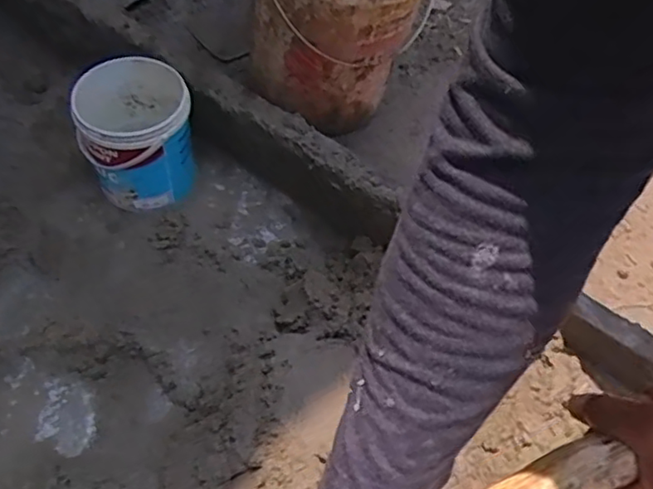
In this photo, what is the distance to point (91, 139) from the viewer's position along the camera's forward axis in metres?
0.912

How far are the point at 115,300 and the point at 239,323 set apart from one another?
0.203 m

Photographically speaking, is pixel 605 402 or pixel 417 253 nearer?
pixel 417 253

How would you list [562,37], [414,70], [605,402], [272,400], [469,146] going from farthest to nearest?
1. [414,70]
2. [272,400]
3. [605,402]
4. [469,146]
5. [562,37]

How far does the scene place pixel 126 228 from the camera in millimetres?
1023

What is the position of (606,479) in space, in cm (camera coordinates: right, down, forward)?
(16.8, 14.2, 38.9)

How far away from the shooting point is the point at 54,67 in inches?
47.07

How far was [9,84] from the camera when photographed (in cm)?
117.7

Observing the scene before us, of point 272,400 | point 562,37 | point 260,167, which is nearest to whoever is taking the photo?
point 562,37

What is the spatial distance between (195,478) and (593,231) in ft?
2.078

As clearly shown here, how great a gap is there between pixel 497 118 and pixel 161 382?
730mm

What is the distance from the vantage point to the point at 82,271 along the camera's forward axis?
982mm

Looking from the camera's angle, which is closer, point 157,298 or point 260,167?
point 157,298

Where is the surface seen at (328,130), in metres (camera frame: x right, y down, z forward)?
(0.004, -0.210, 1.150)

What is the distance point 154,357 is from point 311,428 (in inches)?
10.23

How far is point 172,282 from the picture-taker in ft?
3.266

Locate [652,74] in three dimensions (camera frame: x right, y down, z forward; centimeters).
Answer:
(12.9, -6.8, 25.7)

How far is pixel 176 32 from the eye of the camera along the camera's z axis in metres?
1.273

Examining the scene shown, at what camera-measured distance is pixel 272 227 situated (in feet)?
3.482

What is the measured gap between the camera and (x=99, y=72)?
955 mm

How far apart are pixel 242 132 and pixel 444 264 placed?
80.0cm

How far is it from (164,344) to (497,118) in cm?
73.3
